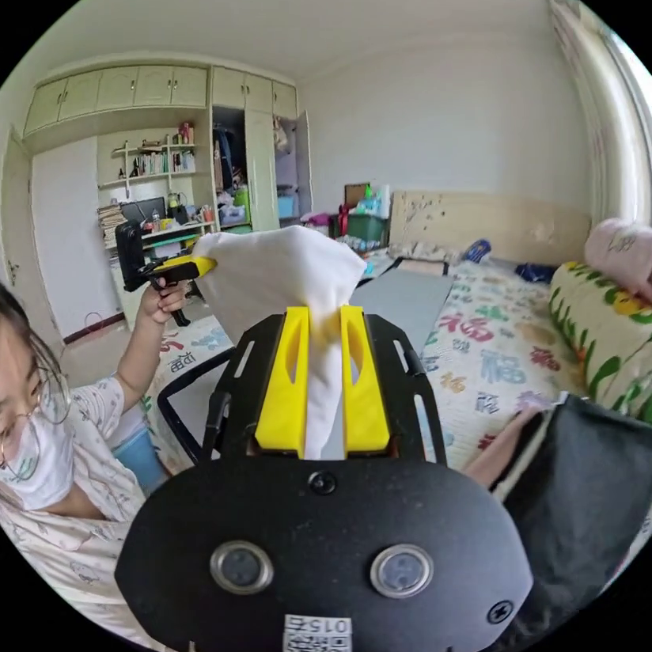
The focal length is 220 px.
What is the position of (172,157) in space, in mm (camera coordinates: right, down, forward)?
(-2357, -2513, 2337)

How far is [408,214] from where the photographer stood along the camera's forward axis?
8.542 feet

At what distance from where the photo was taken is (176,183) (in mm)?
2636

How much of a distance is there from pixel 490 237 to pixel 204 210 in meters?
3.784

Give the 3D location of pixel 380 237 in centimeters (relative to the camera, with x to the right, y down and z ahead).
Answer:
(75.6, -121.7, 291.4)

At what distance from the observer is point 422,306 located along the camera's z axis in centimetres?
121.6

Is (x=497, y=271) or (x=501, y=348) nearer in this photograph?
(x=501, y=348)

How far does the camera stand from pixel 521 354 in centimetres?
74.9

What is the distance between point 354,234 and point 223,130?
2671 mm

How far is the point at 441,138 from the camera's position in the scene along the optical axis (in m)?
1.919

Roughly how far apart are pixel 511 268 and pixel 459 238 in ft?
2.372

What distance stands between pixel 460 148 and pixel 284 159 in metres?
2.853

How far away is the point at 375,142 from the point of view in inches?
96.25

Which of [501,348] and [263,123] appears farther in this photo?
[263,123]

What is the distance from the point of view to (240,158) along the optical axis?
280.4cm

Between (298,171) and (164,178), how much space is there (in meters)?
2.275

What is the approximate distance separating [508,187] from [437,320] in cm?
221.7

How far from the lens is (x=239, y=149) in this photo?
2719 mm

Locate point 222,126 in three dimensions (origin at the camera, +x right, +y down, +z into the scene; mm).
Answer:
(-1642, -3085, 2437)

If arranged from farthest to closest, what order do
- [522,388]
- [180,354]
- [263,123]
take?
[263,123] → [180,354] → [522,388]

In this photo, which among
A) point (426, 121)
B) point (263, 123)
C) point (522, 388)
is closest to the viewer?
point (522, 388)

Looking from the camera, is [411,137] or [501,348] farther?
[411,137]

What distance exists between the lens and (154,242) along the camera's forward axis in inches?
93.51
